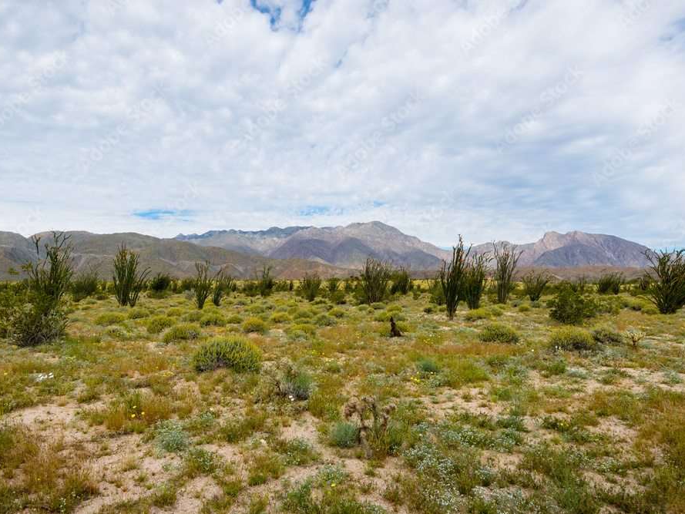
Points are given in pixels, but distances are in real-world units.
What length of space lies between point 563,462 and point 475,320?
13.1m

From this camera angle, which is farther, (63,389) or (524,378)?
(524,378)

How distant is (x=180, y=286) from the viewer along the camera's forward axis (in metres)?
33.2

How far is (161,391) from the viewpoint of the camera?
6752mm

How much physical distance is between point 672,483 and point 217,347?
8.81 m

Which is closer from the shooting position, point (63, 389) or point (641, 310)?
point (63, 389)

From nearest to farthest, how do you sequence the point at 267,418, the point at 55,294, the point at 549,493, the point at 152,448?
the point at 549,493
the point at 152,448
the point at 267,418
the point at 55,294

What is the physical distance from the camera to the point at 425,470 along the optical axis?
14.5 feet

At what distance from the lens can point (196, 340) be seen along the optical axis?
11.6 meters

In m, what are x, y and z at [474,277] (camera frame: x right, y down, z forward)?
(7.79, 1.30, 19.29)

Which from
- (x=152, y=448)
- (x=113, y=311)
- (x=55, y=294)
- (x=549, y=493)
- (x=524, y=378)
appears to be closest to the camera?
(x=549, y=493)

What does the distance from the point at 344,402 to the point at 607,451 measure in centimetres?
426

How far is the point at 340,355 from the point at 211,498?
6.87 m

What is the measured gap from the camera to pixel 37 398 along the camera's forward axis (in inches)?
239

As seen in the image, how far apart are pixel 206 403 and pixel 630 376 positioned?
32.7 feet

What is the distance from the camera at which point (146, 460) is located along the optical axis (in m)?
4.51

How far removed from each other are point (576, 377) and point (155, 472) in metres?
9.23

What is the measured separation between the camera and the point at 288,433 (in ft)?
18.1

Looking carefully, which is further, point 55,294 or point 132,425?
point 55,294

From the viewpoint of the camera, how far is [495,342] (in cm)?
1182

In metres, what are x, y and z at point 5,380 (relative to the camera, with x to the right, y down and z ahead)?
(-7.44, 2.73, 6.59)

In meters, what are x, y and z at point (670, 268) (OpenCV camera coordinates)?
(18.04, 0.69, 18.41)

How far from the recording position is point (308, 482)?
411 centimetres
